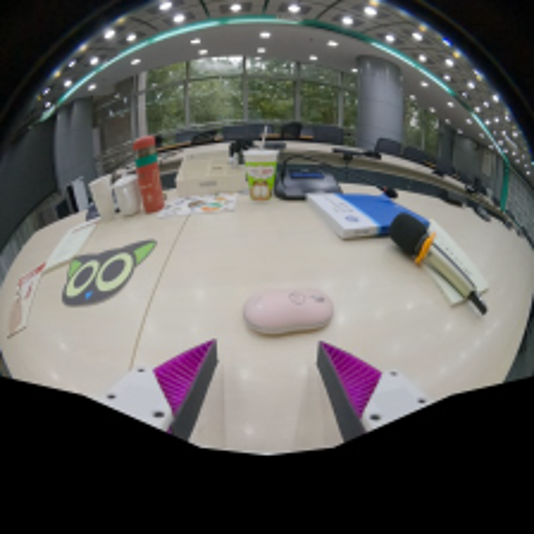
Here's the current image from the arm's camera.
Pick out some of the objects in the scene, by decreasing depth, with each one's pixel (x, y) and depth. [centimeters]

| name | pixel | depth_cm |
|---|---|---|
| black microphone | [346, 153] | 146.6 |
| colorful sticker sheet | [222, 201] | 54.1 |
| green and white cup | [261, 165] | 45.4 |
| white mug | [125, 189] | 44.0 |
| white mug | [101, 189] | 42.8 |
| red bottle | [146, 163] | 42.7 |
| blue and white box | [346, 215] | 41.9 |
| black microphone | [408, 232] | 31.7 |

